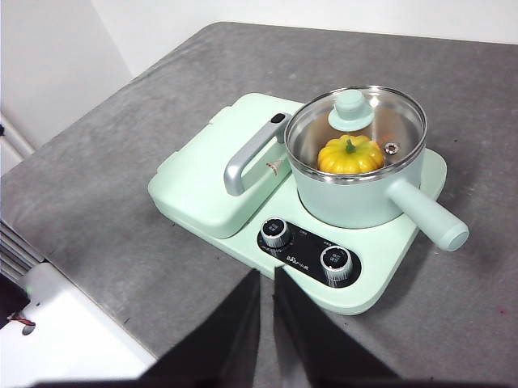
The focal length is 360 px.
### Roughly how long would you say the lid is? Answer in a sentence.
It measures roughly 0.15 m.

### the depth at the pumpkin? Tell me briefly.
0.44 m or so.

### How far from the camera would you say the lid is? Answer in a sentence.
I'd estimate 0.40 m.

